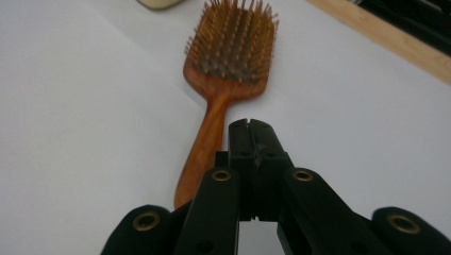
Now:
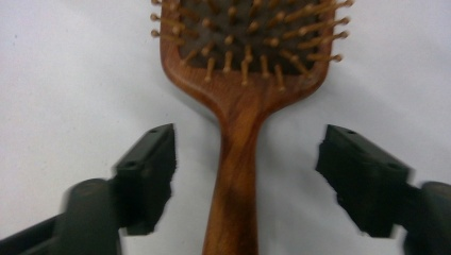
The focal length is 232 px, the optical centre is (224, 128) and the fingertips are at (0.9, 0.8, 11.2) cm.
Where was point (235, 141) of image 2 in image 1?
[214, 106]
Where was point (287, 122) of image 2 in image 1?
[244, 113]
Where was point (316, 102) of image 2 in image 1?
[261, 108]
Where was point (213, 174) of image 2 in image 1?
[200, 123]
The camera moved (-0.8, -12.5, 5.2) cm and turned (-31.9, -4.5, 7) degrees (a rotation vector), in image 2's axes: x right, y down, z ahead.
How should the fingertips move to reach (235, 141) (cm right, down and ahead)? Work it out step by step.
Match in image 1: (214, 106)
Lens distortion: small
Without the rotation = (214, 106) rotated by (31.9, 4.5, -7) degrees = (220, -48)
Shift in y = -48 − 141 = -189 px
Pixels from centre = -48 − 128 = -176 px
Depth = (focal length × move down − pixels from centre × move ahead) ÷ shift = (232 × (-12.5) − (-176) × 5.2) ÷ (-189) = (-2900 − (-915.2)) ÷ (-189) = -1984.8 ÷ (-189) = 10.5 cm
Right of the camera = (x − centre x) × depth ÷ focal length = (235 − 224) × 10.5 ÷ 232 = 0.5 cm
Down from the camera = (y − centre y) × depth ÷ focal length = (141 − 128) × 10.5 ÷ 232 = 0.6 cm
Offset = (right, down, depth) − fingertips = (0.5, 0.6, 10.5) − (0.9, 0.8, 11.2) = (-0.4, -0.2, -0.7) cm
Is that point where the fingertips would close? yes
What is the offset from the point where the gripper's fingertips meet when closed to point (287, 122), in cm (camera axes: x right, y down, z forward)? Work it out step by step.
Match in image 1: (244, 113)
Lens distortion: small
Without the rotation = (244, 113) rotated by (31.9, 4.5, -7) degrees = (258, -43)
Shift in y = -43 − 122 = -165 px
Pixels from centre = -43 − 128 = -171 px
Depth = (focal length × move down − pixels from centre × move ahead) ÷ shift = (232 × (-12.5) − (-171) × 5.2) ÷ (-165) = (-2900 − (-889.2)) ÷ (-165) = -2010.8 ÷ (-165) = 12.2 cm
Right of the camera = (x − centre x) × depth ÷ focal length = (287 − 224) × 12.2 ÷ 232 = 3.3 cm
Down from the camera = (y − centre y) × depth ÷ focal length = (122 − 128) × 12.2 ÷ 232 = -0.3 cm
Offset = (right, down, depth) − fingertips = (3.3, -0.3, 12.2) − (0.9, 0.8, 11.2) = (2.4, -1.1, 1.0) cm
Is that point where the fingertips would close? maybe
